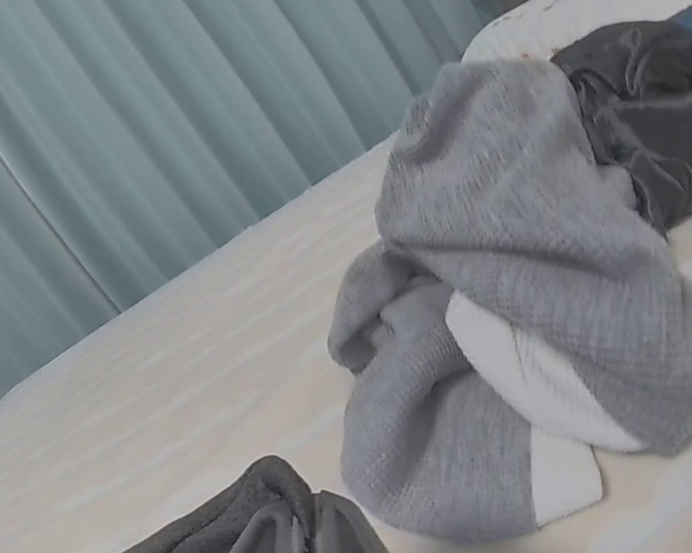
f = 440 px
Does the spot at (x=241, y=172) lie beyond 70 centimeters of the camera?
Yes.
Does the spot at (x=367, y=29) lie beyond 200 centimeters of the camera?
No.
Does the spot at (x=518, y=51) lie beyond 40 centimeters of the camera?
Yes.
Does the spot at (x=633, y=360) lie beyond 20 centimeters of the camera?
No.
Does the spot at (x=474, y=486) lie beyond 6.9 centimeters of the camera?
Yes.
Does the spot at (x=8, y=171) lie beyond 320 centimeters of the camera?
No.
